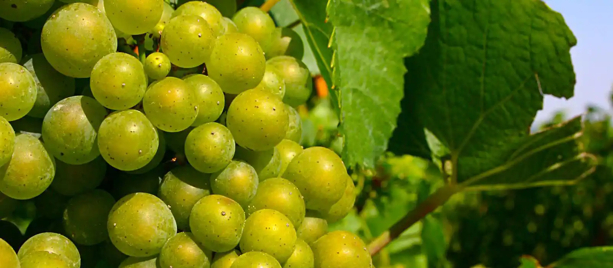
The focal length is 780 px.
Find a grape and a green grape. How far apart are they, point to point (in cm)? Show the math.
Grape: at (77, 39), depth ~ 14.4 cm
Green grape: at (140, 224), depth ~ 14.8 cm
Gap in the image plane ~ 3.7 cm
Depth gap = 14.8 - 14.4 = 0.4 cm
Distance = sqrt(gap in the image plane**2 + depth gap**2) = sqrt(3.7**2 + 0.4**2) = 3.7 cm
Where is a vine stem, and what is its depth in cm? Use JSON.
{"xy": [413, 217], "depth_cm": 23.8}
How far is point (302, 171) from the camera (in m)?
0.169
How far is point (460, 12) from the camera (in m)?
0.216
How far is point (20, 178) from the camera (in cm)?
14.2
